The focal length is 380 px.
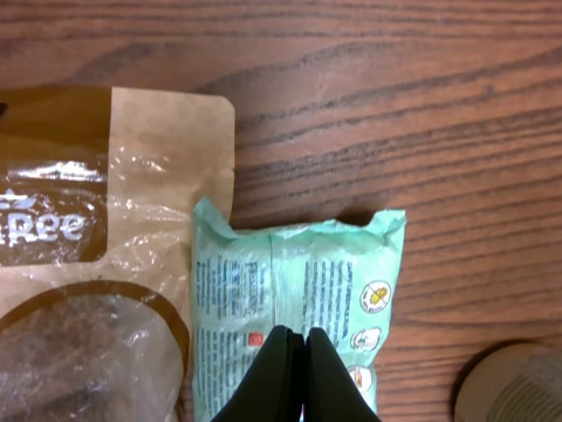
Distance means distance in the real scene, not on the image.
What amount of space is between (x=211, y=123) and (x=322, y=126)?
0.044m

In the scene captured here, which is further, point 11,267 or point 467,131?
point 467,131

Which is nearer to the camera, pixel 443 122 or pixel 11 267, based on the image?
pixel 11 267

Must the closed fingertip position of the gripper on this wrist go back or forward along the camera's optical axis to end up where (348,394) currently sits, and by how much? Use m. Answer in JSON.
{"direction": "back", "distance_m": 0.034}

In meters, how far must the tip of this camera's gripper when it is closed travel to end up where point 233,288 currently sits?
0.039

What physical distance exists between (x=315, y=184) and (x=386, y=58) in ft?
0.193

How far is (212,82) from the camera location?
14.8cm

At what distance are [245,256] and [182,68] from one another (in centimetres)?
7.6

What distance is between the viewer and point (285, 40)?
0.148 meters

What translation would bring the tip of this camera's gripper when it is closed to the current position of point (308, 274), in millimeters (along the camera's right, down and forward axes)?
(6, -13, 32)

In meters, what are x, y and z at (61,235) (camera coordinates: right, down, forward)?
(-0.074, 0.008, 0.131)

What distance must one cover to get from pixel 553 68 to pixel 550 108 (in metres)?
0.017

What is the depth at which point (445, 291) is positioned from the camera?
0.566 ft

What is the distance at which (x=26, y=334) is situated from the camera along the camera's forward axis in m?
0.127

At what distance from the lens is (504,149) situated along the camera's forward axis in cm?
16.3

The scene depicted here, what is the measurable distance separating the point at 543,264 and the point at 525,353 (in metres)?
0.043

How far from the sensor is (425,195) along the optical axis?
16.4 centimetres

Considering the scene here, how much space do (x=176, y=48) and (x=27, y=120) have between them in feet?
0.185

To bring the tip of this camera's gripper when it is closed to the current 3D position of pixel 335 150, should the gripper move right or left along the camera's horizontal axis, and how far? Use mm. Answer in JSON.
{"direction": "right", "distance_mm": 19}

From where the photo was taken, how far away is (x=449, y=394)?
18.2 cm

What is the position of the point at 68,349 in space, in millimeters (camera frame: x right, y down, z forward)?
(-73, 48, 134)

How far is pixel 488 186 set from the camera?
0.544 feet

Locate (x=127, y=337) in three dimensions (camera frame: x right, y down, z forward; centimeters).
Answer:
(-5.6, 4.6, 14.2)

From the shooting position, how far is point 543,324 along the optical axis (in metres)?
0.181

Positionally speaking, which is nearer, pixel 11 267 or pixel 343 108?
pixel 11 267
